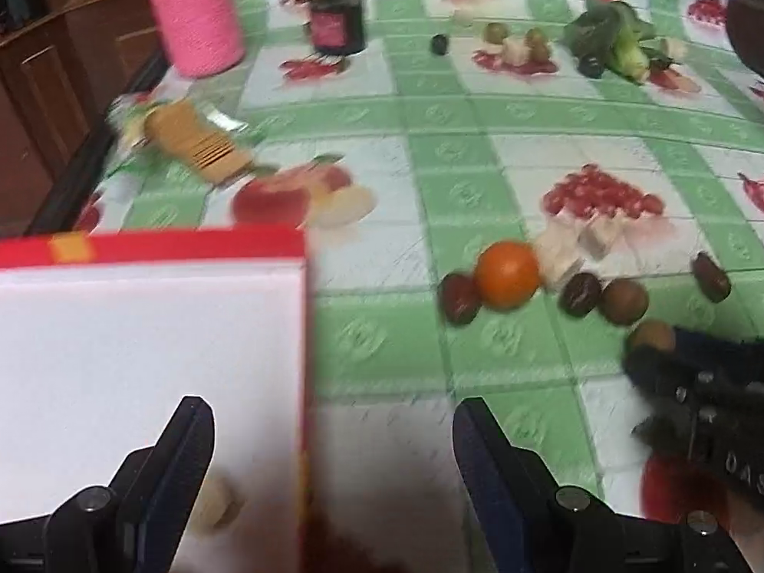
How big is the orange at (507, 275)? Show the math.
Actual size ≈ 3.1 cm
Opposite edges: (496, 242), (518, 306)
Size in the image = sqrt((518 - 496)^2 + (306 - 242)^2) = 68 px
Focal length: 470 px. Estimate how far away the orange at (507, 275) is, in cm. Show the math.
Distance from the camera = focal length * actual size / size in the image = 470 * 3.1 / 68 = 21.4 cm
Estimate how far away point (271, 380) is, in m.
0.203
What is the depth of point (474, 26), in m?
0.465
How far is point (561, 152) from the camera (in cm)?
29.9
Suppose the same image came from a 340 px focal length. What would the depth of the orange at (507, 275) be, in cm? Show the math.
Distance from the camera = focal length * actual size / size in the image = 340 * 3.1 / 68 = 15.5 cm
